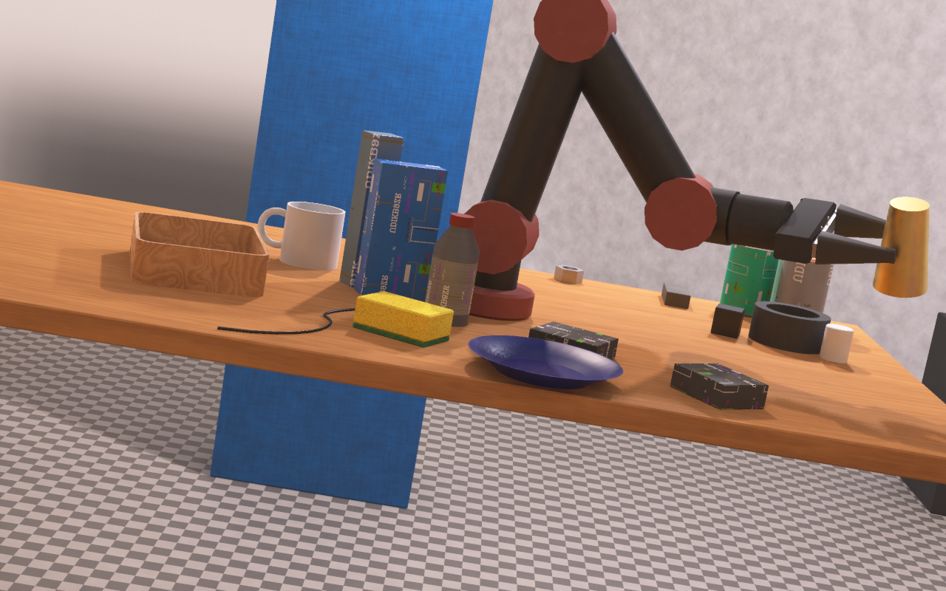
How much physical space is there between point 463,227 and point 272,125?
5.205ft

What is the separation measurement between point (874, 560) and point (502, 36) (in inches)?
151.48

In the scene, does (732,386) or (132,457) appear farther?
(132,457)

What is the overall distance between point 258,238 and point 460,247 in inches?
11.07

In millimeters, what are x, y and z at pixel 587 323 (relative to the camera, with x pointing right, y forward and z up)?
(155, 2001, -38)

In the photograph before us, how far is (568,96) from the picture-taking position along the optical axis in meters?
1.890

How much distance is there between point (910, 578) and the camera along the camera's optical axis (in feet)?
11.882

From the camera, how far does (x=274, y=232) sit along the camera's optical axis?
228.8 centimetres

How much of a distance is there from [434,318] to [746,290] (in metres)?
0.703

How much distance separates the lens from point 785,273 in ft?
7.283

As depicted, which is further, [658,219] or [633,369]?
[658,219]

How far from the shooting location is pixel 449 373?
1.611 m

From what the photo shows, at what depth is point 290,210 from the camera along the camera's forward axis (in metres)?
2.049

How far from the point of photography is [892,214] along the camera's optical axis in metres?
1.832

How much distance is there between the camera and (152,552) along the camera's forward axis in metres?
2.993

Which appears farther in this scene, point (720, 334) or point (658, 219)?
point (720, 334)

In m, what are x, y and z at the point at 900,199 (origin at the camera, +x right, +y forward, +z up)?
(0.533, 1.851, 0.120)
